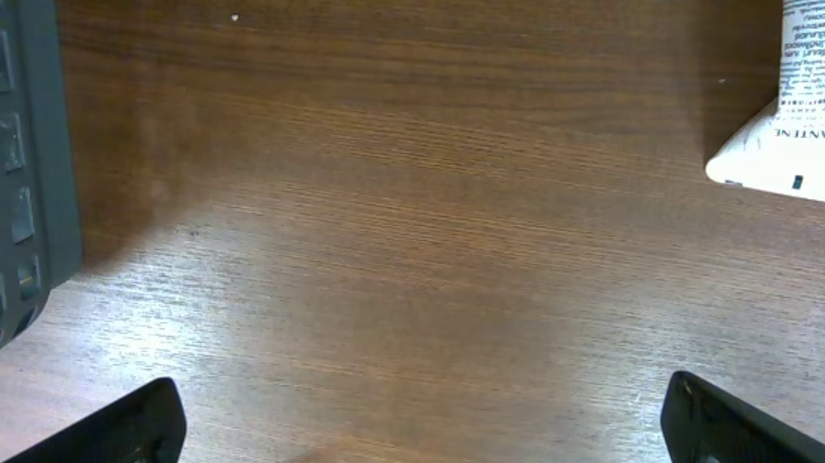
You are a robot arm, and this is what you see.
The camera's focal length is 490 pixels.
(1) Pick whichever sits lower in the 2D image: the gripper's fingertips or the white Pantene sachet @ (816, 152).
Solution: The gripper's fingertips are lower in the 2D image.
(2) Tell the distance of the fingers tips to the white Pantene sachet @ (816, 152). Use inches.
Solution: About 8.1 in straight-line.
